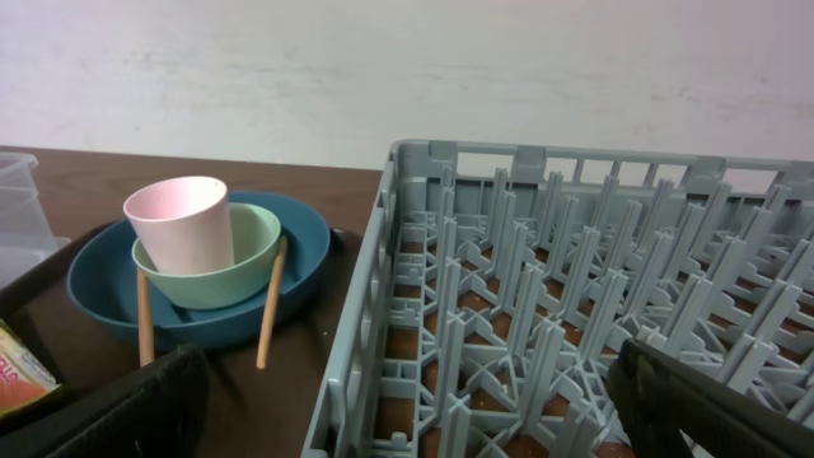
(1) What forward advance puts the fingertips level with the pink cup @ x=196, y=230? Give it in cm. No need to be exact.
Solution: approx. 21 cm
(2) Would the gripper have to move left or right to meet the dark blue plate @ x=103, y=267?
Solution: left
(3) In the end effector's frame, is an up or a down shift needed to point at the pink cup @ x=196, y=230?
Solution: down
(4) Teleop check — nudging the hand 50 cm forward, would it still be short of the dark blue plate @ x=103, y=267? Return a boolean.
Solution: false
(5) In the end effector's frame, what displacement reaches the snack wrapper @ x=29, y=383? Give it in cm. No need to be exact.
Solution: left 25 cm, down 14 cm and forward 13 cm
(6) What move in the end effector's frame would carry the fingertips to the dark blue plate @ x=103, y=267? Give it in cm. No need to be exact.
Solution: left 25 cm, down 10 cm and forward 22 cm
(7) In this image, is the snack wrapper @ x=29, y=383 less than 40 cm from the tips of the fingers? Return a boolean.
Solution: true
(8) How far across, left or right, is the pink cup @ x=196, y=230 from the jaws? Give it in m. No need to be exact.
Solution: left 0.16 m
